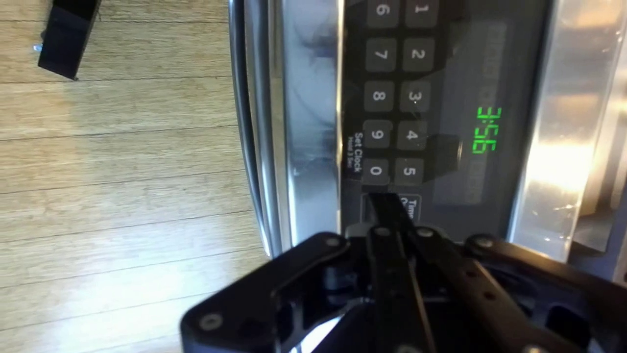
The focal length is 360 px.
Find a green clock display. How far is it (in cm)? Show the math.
Position in the image: (486, 130)
Edges: (484, 153), (490, 106)
Span in the image = √((490 − 484)² + (153 − 106)²) = 47 px
True span ≈ 2.3 cm
Distance from the camera = focal length × true span / span in the image = 360 × 2.3 / 47 = 17.6 cm
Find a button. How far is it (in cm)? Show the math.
Position in the image: (379, 45)
Edges: (380, 72), (381, 38)
Span in the image = √((381 − 380)² + (72 − 38)²) = 34 px
True span ≈ 1.5 cm
Distance from the camera = focal length × true span / span in the image = 360 × 1.5 / 34 = 15.9 cm
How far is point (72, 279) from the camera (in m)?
1.05
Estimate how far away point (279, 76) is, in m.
0.18
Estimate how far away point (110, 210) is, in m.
1.02
